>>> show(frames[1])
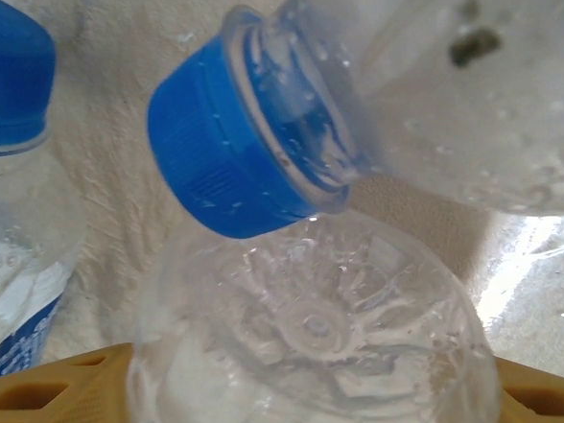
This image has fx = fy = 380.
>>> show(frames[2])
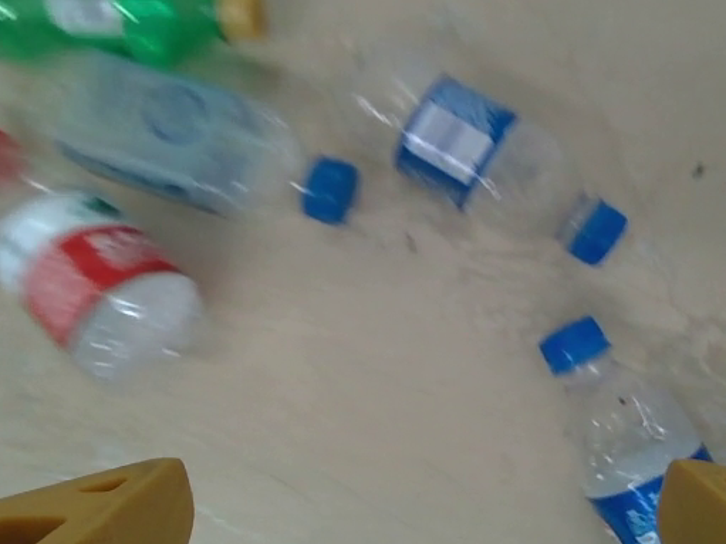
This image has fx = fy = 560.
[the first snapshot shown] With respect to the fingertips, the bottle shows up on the left side of the frame.
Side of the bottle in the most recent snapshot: right.
